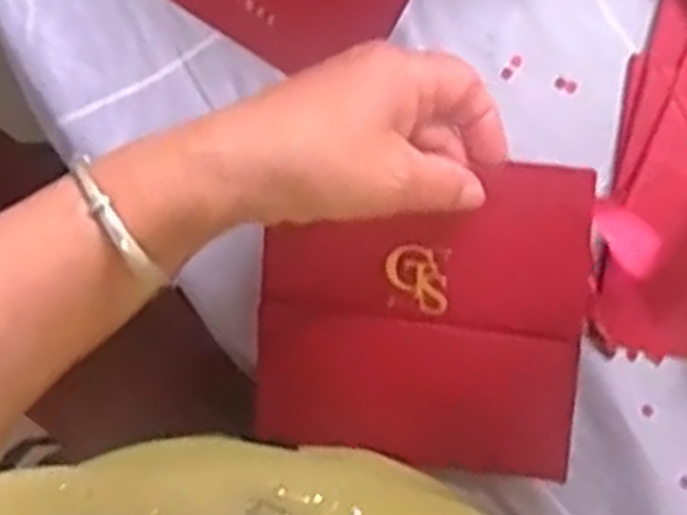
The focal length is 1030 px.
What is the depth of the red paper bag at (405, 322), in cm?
43.4
